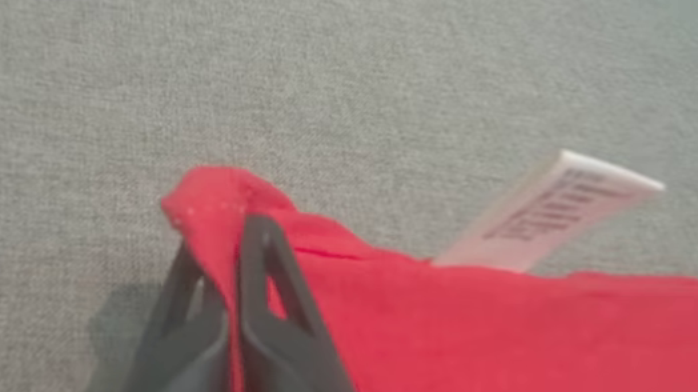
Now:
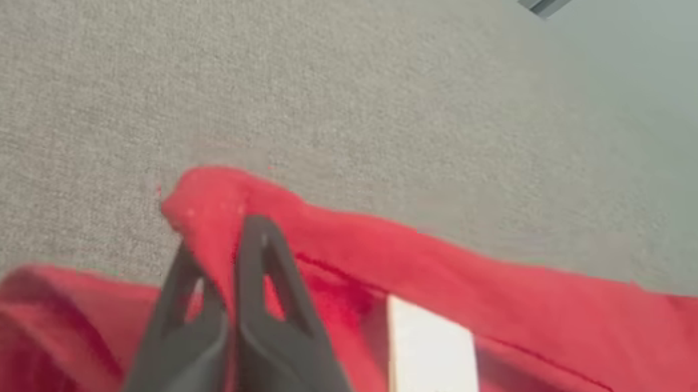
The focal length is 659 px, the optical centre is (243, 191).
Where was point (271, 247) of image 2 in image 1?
on the gripper
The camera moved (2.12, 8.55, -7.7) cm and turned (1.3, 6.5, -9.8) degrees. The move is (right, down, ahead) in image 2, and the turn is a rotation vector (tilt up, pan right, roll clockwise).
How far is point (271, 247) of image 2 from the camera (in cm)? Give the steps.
Same point in image 1: it moves with the camera, so can't triangulate
Depth ≈ 9.7 cm
